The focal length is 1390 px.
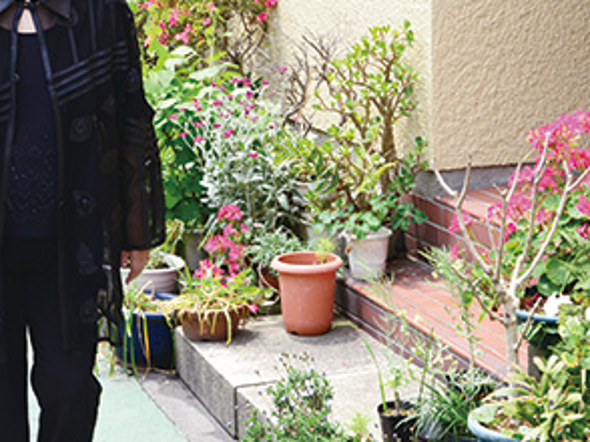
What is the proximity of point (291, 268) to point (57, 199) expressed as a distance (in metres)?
2.19

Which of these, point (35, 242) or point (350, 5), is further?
point (350, 5)

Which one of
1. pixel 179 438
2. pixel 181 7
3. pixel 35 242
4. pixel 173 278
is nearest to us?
pixel 35 242

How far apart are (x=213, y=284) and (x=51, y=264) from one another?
2.15m

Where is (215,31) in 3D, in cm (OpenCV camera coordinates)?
(-47, -114, 843)

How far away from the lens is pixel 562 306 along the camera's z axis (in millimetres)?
4216

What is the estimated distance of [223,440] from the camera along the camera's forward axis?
5.59m

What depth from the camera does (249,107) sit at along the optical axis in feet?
23.3

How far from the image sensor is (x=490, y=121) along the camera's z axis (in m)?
6.52

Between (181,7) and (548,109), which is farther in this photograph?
(181,7)

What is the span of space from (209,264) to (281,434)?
211 centimetres

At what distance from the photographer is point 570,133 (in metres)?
4.88

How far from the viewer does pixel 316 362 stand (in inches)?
232

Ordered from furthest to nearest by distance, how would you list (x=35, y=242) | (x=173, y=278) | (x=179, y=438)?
(x=173, y=278)
(x=179, y=438)
(x=35, y=242)

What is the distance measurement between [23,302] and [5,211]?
0.31 metres

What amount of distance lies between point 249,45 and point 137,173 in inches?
166

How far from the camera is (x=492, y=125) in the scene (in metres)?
6.53

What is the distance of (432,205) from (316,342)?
883 millimetres

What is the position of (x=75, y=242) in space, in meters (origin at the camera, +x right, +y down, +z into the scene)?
(-0.65, 0.06, 4.19)

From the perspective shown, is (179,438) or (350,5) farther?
(350,5)

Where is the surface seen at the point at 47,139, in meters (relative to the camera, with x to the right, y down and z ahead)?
(-0.71, -0.24, 4.10)

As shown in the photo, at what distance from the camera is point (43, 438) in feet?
14.5

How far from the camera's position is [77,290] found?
4.22 m
